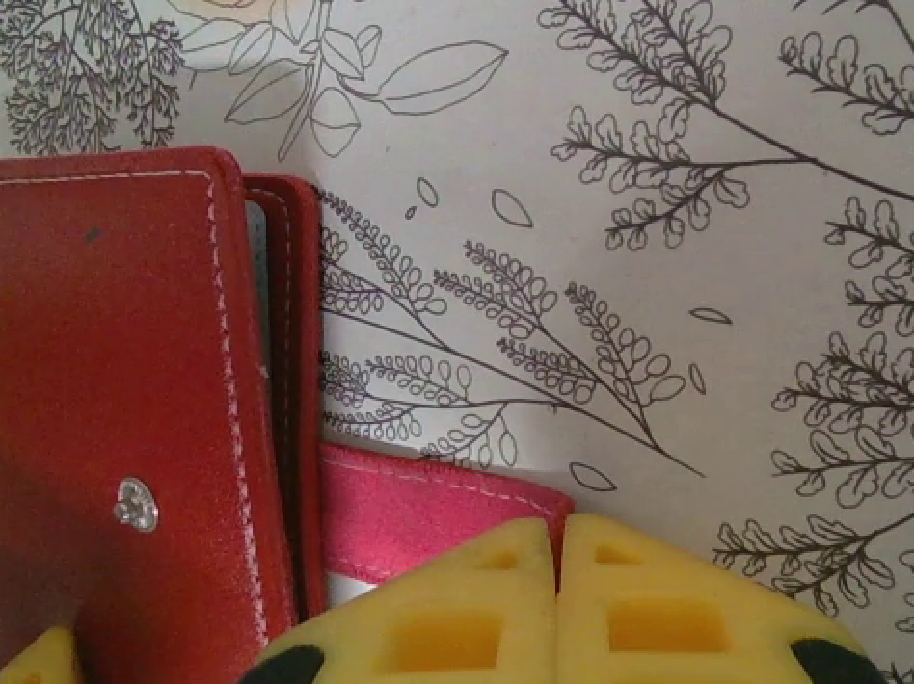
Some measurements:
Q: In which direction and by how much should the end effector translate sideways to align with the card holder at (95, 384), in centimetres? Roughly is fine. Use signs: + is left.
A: 7
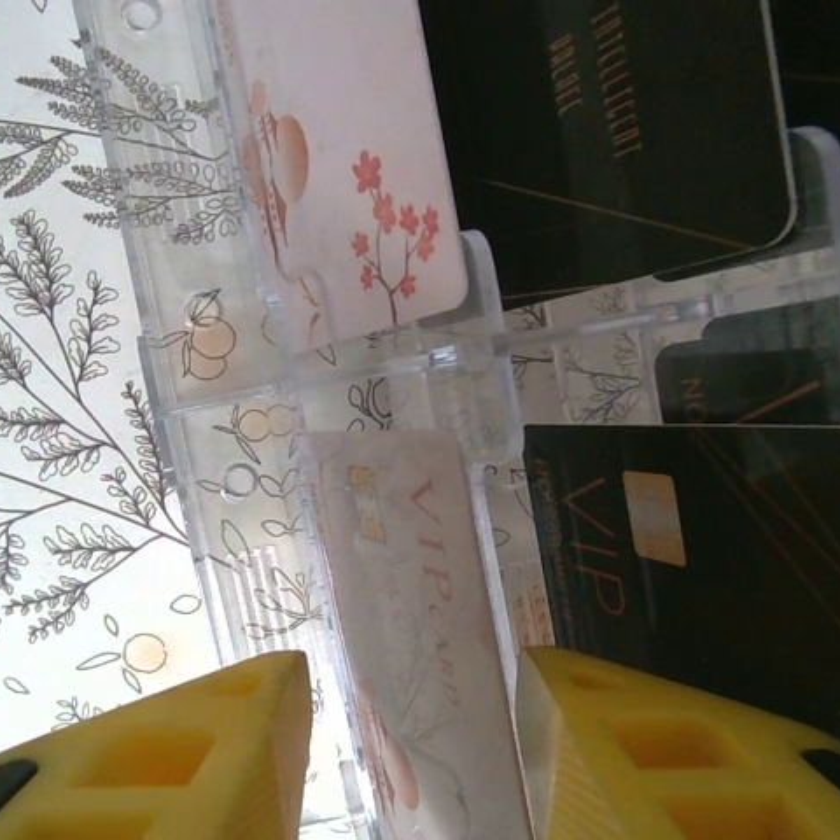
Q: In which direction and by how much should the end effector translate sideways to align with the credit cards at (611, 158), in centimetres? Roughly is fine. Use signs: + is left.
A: -2
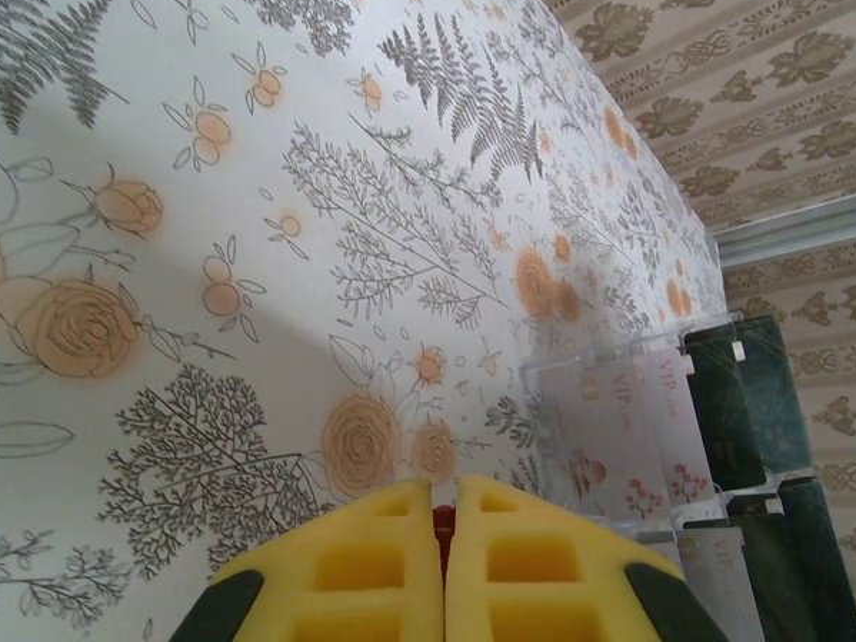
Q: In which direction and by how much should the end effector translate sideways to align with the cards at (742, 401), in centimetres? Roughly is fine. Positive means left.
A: -17
